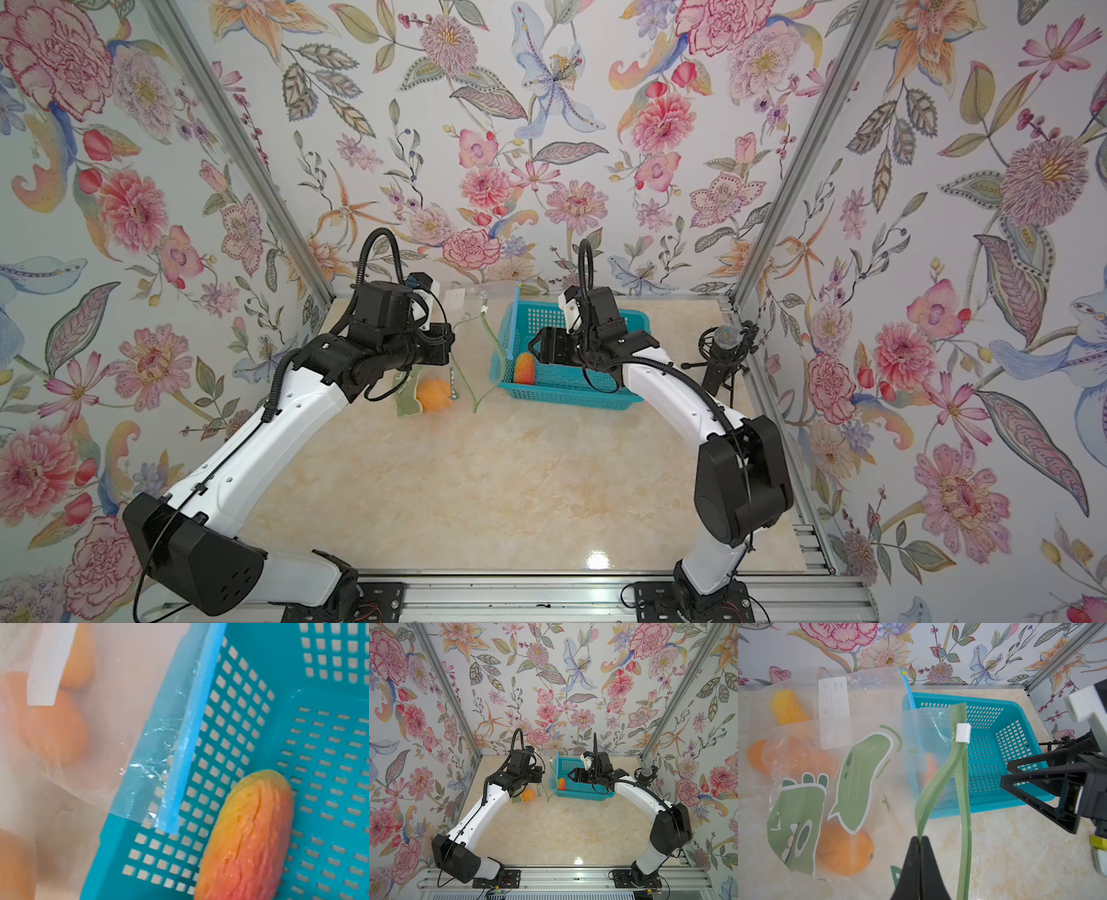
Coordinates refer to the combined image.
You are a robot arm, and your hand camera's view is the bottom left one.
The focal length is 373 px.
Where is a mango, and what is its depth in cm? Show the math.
Position in the image: (244, 858)
Opposite edges: (207, 844), (283, 869)
Size in pixels = √((283 − 207)² + (869 − 844)²) = 80 px
Physical size ≈ 5.3 cm
Distance from the camera = focal length × physical size ÷ size in pixels = 373 × 5.3 ÷ 80 = 24.7 cm
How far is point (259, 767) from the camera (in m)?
0.306
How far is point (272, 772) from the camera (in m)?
0.269
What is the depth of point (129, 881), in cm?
25.1
